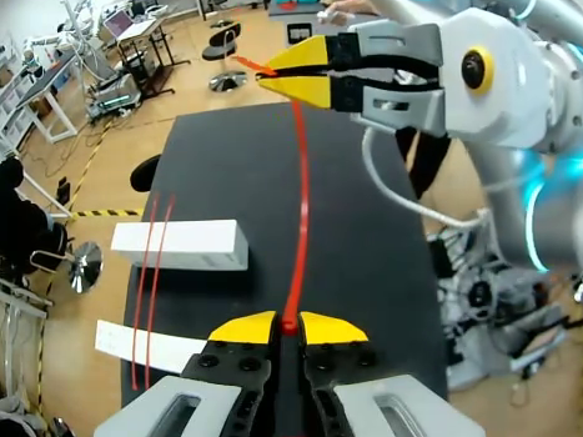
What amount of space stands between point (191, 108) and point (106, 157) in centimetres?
90.1

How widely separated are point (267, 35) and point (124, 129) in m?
2.010

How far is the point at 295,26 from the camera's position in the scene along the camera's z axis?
1.332 meters

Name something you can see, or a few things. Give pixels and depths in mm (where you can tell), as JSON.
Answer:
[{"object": "red tape", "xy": [305, 204]}, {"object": "white block", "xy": [194, 244], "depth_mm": 453}]

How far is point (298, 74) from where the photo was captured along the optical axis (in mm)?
153

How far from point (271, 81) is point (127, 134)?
8.098ft

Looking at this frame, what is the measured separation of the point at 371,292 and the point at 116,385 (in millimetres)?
1537

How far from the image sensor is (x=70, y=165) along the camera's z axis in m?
1.904

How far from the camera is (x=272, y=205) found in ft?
2.006

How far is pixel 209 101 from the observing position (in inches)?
82.59

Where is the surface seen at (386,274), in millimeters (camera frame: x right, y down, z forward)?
(195, 117, 514)

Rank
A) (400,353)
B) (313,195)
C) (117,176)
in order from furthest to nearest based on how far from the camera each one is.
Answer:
(117,176) > (313,195) > (400,353)

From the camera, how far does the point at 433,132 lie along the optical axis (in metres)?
0.155

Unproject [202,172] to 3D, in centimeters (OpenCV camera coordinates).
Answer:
(-23.8, -12.0, 67.4)

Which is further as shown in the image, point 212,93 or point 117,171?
point 212,93

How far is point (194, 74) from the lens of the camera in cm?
237.7

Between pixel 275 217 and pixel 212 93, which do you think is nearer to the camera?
pixel 275 217

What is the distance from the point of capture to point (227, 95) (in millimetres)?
2115
